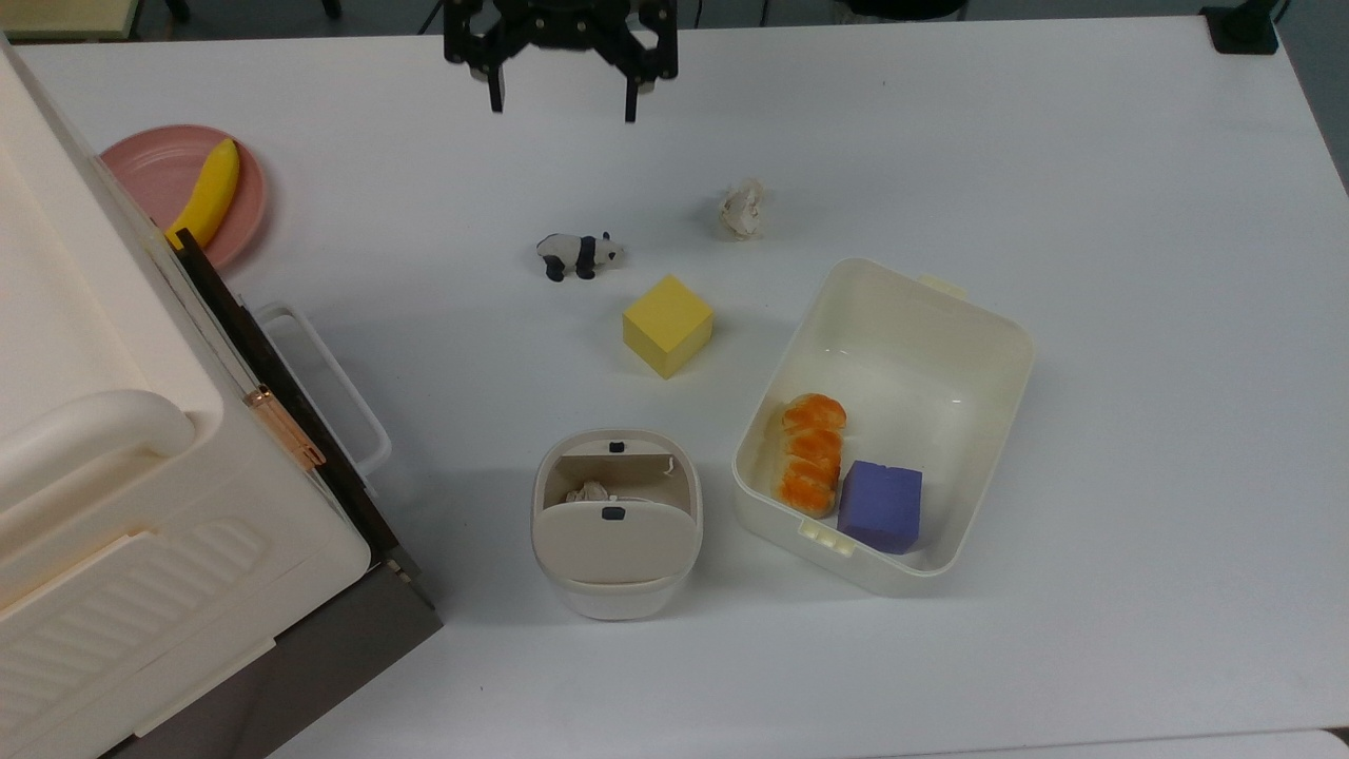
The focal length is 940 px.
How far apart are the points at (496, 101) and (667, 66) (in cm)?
12.2
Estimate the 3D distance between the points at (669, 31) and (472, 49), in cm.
13.0
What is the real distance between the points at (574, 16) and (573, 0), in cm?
3.8
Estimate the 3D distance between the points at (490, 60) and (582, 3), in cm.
9.6
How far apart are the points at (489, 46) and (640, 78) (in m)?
0.099
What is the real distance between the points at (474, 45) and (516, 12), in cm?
4.8
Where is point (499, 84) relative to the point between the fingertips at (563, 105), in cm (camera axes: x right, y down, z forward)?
-4.2, -0.9, -1.9
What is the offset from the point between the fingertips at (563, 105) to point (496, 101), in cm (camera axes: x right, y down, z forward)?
-4.4, 0.2, -1.7
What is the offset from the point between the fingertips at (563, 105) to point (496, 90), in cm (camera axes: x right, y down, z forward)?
-4.2, -0.3, -2.6
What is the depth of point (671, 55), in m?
0.604
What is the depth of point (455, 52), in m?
0.605
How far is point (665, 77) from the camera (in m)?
0.621
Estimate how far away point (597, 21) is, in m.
0.581
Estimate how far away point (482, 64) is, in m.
0.612
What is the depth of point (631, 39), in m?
0.618
